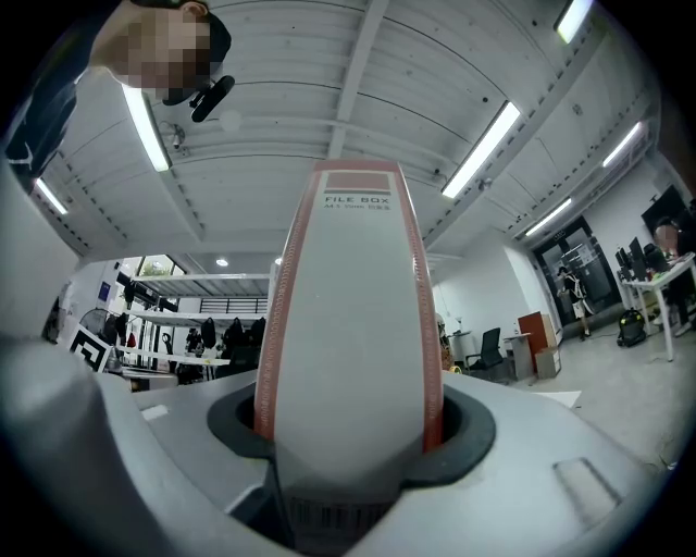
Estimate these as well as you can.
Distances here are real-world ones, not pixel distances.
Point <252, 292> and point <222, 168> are 1.48 metres apart.
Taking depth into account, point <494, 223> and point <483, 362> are 2.56 metres apart.
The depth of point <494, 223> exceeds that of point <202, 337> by 1.36 metres.
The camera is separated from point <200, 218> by 1.79 metres.
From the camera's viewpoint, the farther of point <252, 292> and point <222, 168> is point <252, 292>.
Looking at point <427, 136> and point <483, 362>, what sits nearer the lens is point <427, 136>.
